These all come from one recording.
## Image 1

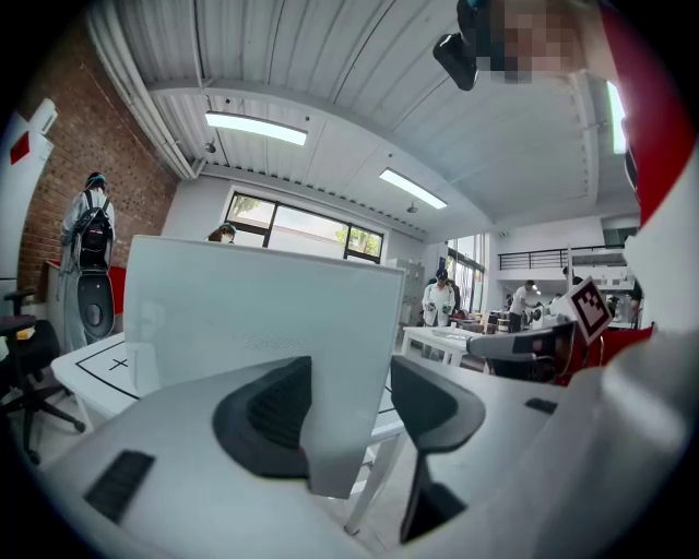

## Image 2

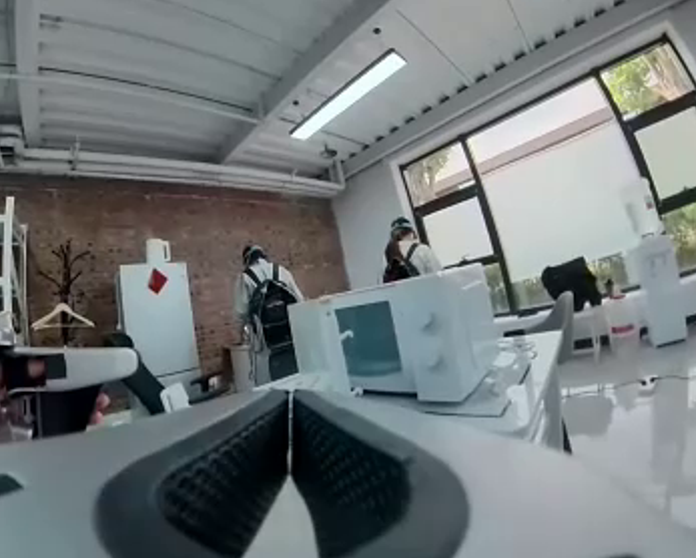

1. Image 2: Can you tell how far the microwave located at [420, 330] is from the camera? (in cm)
The depth of the microwave located at [420, 330] is 58cm.
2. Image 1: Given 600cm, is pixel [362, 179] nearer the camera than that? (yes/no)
yes
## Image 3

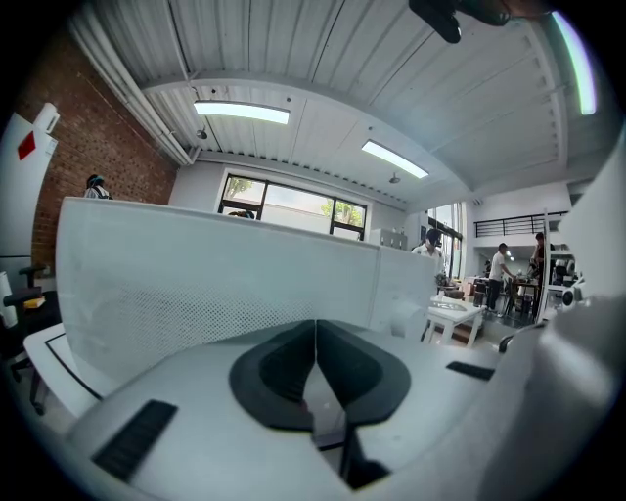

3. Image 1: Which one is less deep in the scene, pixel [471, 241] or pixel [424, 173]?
Out of pixel [471, 241] and pixel [424, 173], closest to the camera is pixel [424, 173].
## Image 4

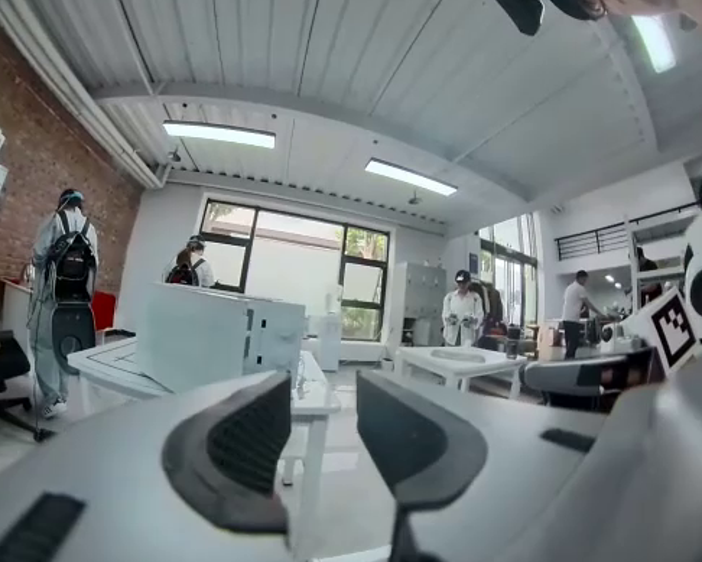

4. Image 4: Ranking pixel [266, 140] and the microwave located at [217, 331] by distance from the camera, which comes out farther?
Between pixel [266, 140] and the microwave located at [217, 331], the more distant from the lens is pixel [266, 140].
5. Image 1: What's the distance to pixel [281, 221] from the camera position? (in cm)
From the lens, pixel [281, 221] is about 303cm away.
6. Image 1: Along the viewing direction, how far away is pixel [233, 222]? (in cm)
The distance from the camera to pixel [233, 222] is 261cm.
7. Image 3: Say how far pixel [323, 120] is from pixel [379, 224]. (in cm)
The actual distance between pixel [323, 120] and pixel [379, 224] is close to 271cm.
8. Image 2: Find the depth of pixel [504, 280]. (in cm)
Seen from the camera, pixel [504, 280] lies at a depth of 326cm.
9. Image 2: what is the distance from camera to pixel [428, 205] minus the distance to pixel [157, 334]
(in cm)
The offset in depth of pixel [428, 205] relative to pixel [157, 334] is 180cm.
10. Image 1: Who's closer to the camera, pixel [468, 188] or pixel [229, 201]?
Between pixel [468, 188] and pixel [229, 201], the one closer to the camera is pixel [468, 188].
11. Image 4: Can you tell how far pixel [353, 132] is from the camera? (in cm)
In camera coordinates, pixel [353, 132] has a depth of 181cm.
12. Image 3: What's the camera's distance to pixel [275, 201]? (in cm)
Pixel [275, 201] is at a depth of 308cm.
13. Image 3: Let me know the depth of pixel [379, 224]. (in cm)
The distance from the camera to pixel [379, 224] comes out to 358cm.
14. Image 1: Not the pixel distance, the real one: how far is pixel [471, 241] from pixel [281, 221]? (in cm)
From pixel [471, 241] to pixel [281, 221] it is 612cm.
